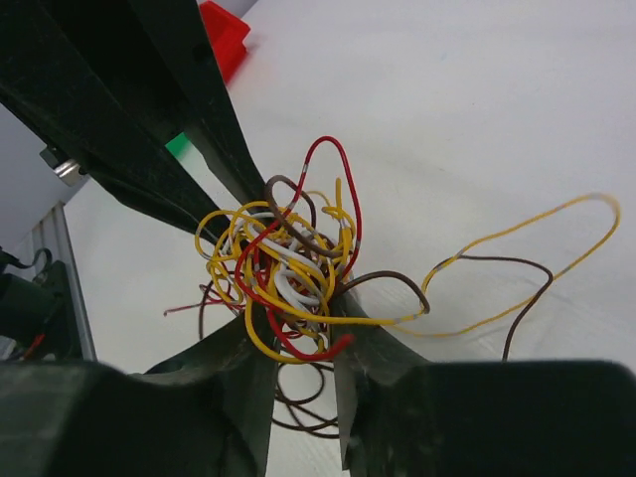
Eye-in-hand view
the spot at <254, 114> camera depth - 18.1 in.
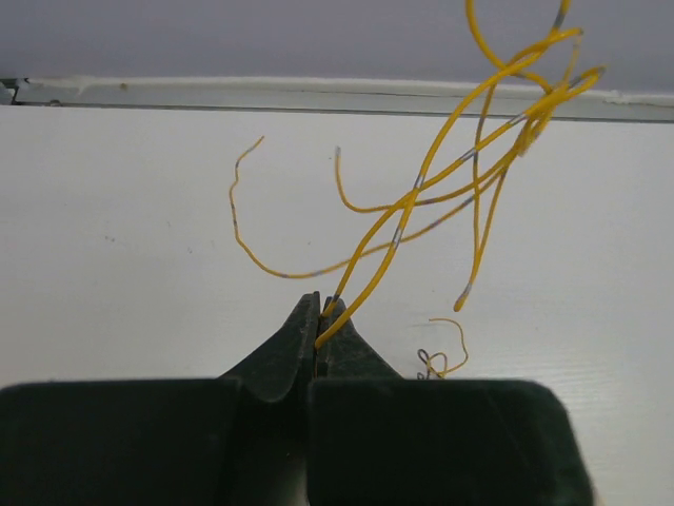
the spot at <508, 372> camera depth - 12.4 in.
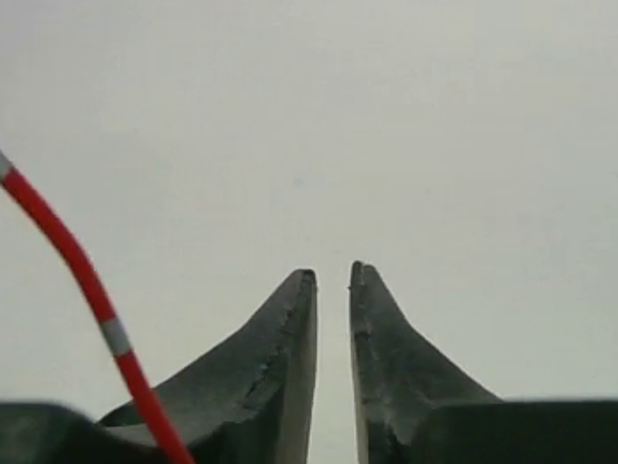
the spot at <188, 229> camera depth - 15.7 in.
